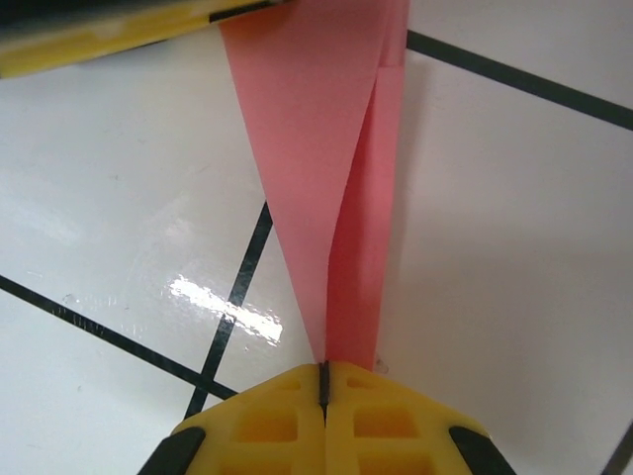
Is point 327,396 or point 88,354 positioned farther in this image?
point 88,354

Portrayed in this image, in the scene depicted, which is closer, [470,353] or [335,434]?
[335,434]

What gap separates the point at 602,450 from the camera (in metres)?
0.092

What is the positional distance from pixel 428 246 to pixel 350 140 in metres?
0.031

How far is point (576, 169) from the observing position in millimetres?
86

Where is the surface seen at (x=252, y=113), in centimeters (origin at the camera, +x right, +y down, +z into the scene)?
(-1.5, -3.0, 9.2)

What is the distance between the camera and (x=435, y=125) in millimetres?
89

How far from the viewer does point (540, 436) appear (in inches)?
3.70

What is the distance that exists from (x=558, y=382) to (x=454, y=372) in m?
0.024

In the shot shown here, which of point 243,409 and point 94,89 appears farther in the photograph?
point 94,89

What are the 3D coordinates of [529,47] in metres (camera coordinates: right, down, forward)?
(0.047, -0.042, 0.084)

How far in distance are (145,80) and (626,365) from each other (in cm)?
13.5

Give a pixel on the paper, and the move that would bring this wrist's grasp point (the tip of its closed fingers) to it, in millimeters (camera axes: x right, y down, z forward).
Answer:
(316, 148), offset (-2, -55, -5)

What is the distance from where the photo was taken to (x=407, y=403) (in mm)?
70

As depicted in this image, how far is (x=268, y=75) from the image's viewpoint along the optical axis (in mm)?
89

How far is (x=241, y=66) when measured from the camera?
91mm

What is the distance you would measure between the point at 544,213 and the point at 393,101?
0.140 feet

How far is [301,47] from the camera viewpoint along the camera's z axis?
8.6 cm
